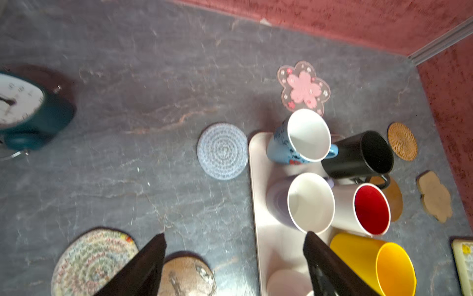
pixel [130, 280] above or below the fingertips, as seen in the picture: below
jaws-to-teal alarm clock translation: left by 26.4 cm; up by 2.5 cm; forward by 15.6 cm
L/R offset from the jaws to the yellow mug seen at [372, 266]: right by 20.9 cm
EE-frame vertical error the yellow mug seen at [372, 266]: down by 17.7 cm
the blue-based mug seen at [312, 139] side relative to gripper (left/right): right
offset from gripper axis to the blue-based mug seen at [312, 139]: right by 14.1 cm; down by 3.6 cm
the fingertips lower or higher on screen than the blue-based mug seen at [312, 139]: lower
